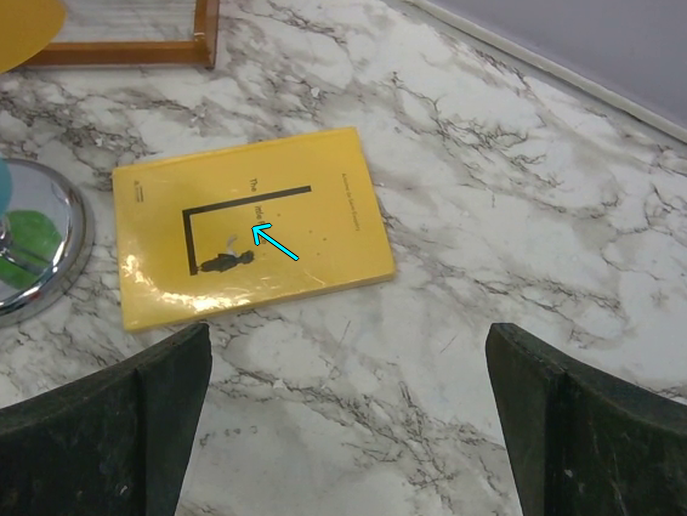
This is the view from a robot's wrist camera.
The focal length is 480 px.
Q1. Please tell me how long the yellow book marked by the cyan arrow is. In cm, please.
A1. 21.7 centimeters

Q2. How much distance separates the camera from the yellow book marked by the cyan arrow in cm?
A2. 39.5 centimeters

